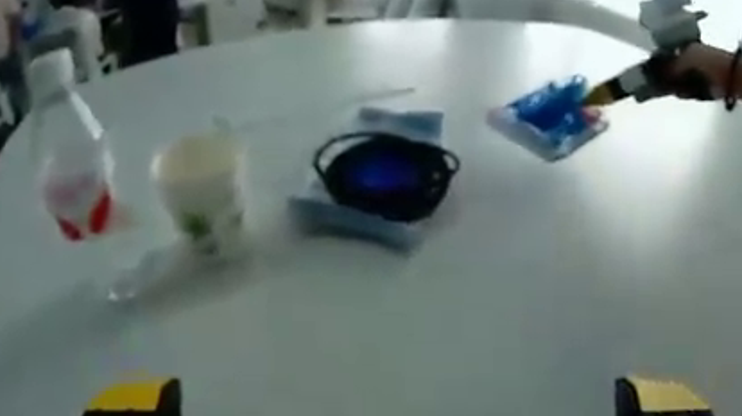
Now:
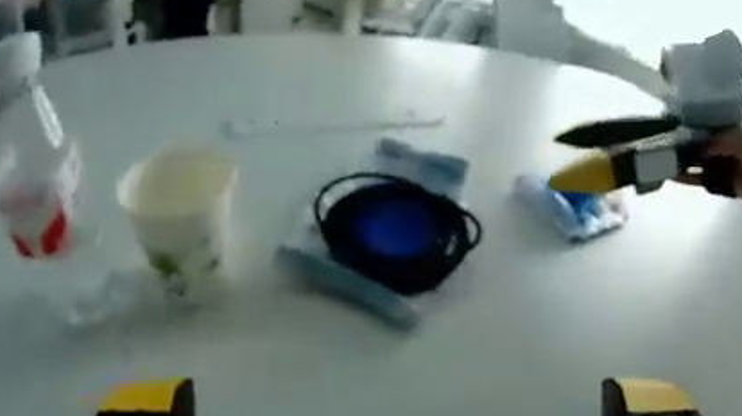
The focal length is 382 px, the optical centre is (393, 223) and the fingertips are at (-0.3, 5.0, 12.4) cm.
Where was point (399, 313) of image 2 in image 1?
[400, 237]
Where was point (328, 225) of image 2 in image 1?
[329, 177]
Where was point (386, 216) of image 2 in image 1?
[376, 164]
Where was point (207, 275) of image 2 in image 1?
[232, 230]
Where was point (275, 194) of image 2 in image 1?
[277, 165]
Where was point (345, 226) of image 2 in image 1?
[343, 176]
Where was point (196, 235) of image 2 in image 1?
[222, 193]
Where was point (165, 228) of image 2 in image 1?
[196, 191]
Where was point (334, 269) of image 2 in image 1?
[339, 211]
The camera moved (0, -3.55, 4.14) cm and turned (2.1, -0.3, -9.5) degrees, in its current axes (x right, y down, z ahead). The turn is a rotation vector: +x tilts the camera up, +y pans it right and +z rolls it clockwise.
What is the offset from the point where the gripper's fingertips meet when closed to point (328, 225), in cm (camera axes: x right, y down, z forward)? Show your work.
Same point in image 1: (329, 177)
Lens distortion: small
With the camera's turn undone = (329, 177) rotated by (-2.1, 0.3, 9.5) degrees = (339, 181)
Disparity in y = 181 - 225 = -44 px
Pixels from centre = 181 - 223 = -42 px
Depth = (focal length * move down - pixels from centre * move ahead) / disparity = (382 * (-3.55) - (-42) * 4.14) / (-44) = (-1356.1 - (-173.88)) / (-44) = -1182.22 / (-44) = 26.9 cm
Right of the camera = (x - centre x) * depth / focal length = (328 - 393) * 26.9 / 382 = -4.6 cm
Down from the camera = (y - centre y) * depth / focal length = (225 - 223) * 26.9 / 382 = 0.1 cm
Offset = (right, down, depth) - fingertips = (-4.6, 0.1, 26.9) - (-0.3, 5.0, 12.4) = (-4.3, -4.9, 14.5) cm
Would closing now pinch that exact spot? no
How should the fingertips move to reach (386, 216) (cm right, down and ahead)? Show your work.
Same point in image 1: (376, 164)
Lens distortion: small
With the camera's turn undone = (376, 164) rotated by (-2.1, 0.3, 9.5) degrees = (387, 176)
Disparity in y = 176 - 216 = -40 px
Pixels from centre = 176 - 223 = -47 px
Depth = (focal length * move down - pixels from centre * move ahead) / disparity = (382 * (-3.55) - (-47) * 4.14) / (-40) = (-1356.1 - (-194.58)) / (-40) = -1161.52 / (-40) = 29.0 cm
Right of the camera = (x - centre x) * depth / focal length = (386 - 393) * 29.0 / 382 = -0.5 cm
Down from the camera = (y - centre y) * depth / focal length = (216 - 223) * 29.0 / 382 = -0.5 cm
Offset = (right, down, depth) - fingertips = (-0.5, -0.5, 29.0) - (-0.3, 5.0, 12.4) = (-0.2, -5.5, 16.6) cm
Would closing now pinch that exact spot? no
